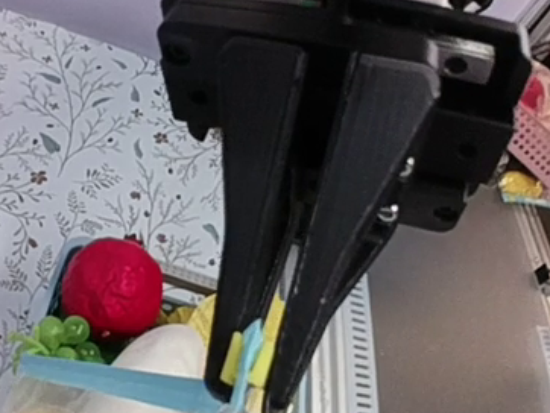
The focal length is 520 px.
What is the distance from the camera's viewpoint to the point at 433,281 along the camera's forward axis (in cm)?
66.9

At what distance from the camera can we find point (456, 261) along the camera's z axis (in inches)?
28.41

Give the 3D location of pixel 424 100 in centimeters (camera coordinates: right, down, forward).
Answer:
(3.3, -2.3, 10.8)

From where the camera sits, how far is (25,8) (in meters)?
0.672

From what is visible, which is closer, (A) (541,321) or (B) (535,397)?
(B) (535,397)

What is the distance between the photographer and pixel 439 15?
0.124 meters

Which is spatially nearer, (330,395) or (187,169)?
(330,395)

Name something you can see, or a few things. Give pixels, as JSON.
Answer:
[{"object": "zipper", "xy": [117, 384]}]

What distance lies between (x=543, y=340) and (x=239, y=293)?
2.501ft

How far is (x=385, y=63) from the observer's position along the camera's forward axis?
111 mm

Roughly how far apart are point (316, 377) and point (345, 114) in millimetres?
433

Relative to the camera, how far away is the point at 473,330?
64.9 centimetres

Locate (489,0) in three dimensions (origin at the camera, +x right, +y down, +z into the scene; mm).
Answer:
(107, -99, 226)

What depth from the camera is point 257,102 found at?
11.3 cm

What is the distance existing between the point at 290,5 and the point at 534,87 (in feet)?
2.832

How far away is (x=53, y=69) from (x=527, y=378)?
0.755 m

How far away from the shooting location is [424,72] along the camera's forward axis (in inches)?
4.35

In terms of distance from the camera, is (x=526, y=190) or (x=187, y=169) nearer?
(x=187, y=169)
